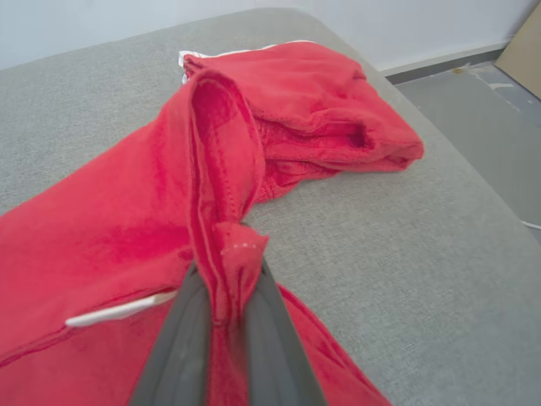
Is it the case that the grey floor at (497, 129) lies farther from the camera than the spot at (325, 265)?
Yes.

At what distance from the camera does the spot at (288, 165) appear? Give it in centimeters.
18.5 centimeters.

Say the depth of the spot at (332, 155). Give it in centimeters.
18.6 centimeters.

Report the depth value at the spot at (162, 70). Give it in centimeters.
27.2 centimeters.

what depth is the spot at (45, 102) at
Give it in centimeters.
23.5 centimeters.

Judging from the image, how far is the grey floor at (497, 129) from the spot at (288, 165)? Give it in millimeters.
809 millimeters.

